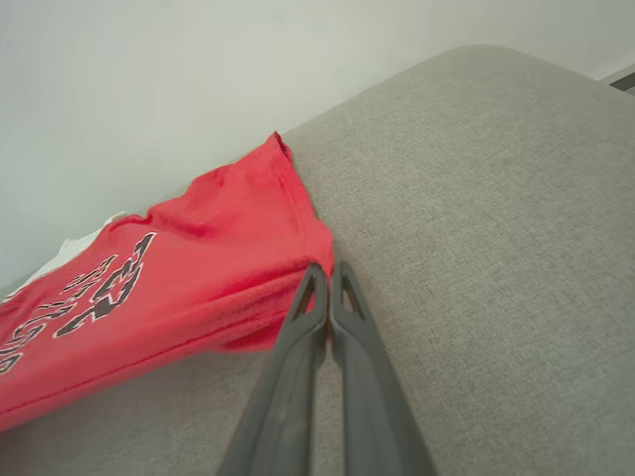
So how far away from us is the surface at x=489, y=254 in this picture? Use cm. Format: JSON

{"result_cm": 19.5}

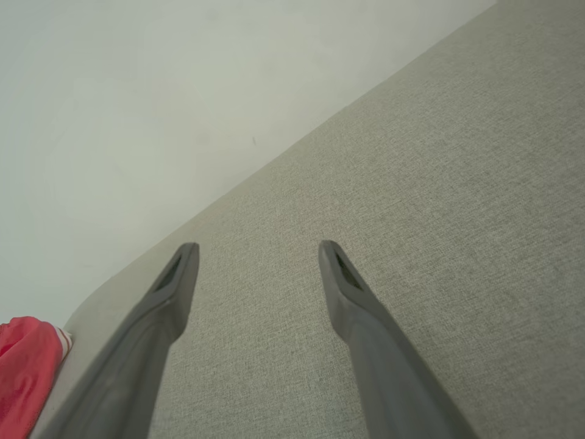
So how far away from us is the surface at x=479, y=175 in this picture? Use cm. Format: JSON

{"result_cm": 20.4}

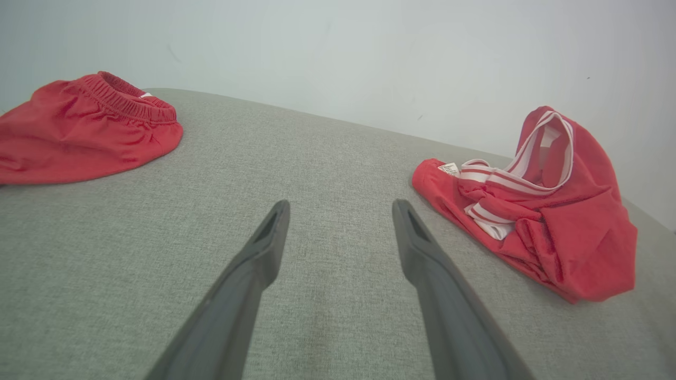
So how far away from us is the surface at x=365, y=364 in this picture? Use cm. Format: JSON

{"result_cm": 16.8}

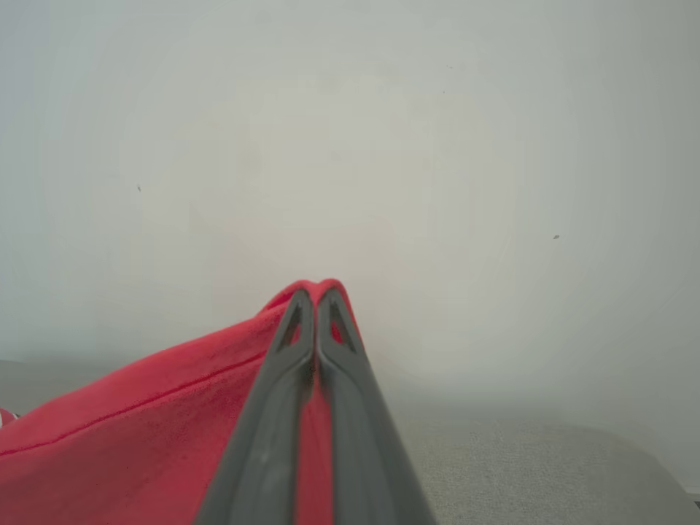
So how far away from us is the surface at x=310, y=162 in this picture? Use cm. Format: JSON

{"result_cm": 47.2}

